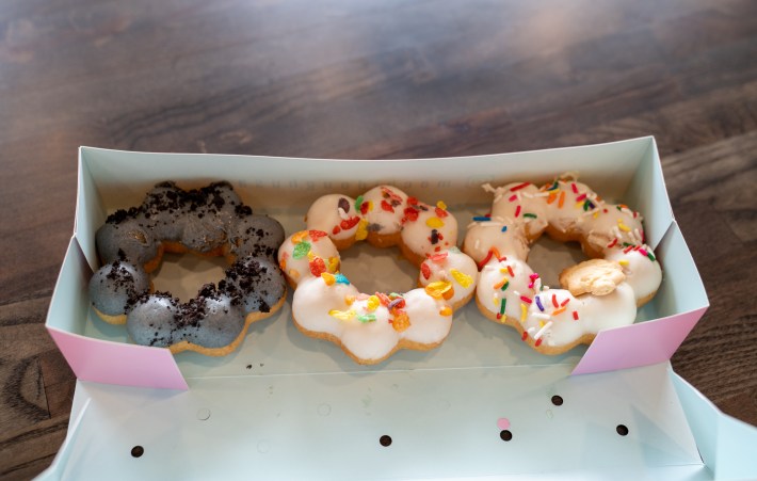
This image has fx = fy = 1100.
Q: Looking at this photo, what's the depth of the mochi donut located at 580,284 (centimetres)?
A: Estimated at 48.5 centimetres.
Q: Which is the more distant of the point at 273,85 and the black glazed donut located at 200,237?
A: The farther one is the point at 273,85.
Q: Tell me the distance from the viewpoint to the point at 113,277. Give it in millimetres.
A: Roughly 474 millimetres.
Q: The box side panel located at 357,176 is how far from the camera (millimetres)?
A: It's about 507 millimetres away.
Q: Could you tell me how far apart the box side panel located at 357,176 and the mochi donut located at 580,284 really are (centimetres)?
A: Straight line: 11.2 centimetres.
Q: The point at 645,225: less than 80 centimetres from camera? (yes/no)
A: yes
